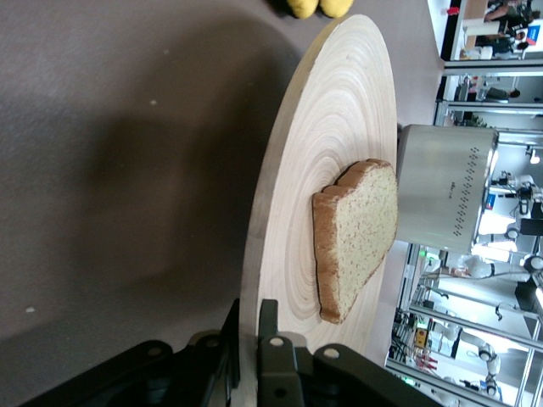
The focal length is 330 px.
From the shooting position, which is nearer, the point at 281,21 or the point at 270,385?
the point at 270,385

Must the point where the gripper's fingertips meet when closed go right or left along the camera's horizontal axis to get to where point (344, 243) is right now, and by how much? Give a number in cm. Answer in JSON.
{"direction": "right", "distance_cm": 6.2}

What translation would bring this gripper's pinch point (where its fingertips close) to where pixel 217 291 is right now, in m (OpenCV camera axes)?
(-0.028, -0.005, 0.058)

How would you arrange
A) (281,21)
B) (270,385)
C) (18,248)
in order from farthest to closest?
(281,21) → (18,248) → (270,385)

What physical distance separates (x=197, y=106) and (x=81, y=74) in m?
0.062

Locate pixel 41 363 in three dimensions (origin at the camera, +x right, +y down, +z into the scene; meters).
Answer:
(-0.092, 0.062, 0.129)

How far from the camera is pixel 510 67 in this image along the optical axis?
3.449 feet

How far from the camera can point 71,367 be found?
14.0 centimetres

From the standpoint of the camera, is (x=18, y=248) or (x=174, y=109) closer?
(x=18, y=248)

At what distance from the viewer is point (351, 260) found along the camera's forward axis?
0.846 ft

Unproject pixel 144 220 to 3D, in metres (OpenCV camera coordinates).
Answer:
(-0.063, 0.006, 0.160)

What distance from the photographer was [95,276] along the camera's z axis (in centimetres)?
14.2

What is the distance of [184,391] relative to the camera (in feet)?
0.282

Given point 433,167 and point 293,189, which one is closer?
point 293,189

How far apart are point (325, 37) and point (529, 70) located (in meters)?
1.211

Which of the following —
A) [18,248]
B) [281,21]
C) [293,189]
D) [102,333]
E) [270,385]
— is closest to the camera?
[270,385]

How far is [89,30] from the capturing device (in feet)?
0.402

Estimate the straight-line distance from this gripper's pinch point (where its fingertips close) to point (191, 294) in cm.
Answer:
5.4

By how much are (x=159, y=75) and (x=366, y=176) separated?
0.537 feet

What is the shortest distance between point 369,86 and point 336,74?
0.059 metres

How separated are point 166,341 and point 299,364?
0.348 ft

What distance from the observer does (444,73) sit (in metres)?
1.171

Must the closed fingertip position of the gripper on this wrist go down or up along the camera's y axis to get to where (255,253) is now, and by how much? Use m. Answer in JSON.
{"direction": "up", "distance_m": 0.045}

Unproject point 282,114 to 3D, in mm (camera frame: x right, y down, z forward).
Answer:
(4, -39, 138)

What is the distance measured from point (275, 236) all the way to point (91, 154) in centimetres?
9.6

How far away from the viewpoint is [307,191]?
0.215 metres

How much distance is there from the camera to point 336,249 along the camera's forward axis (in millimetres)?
234
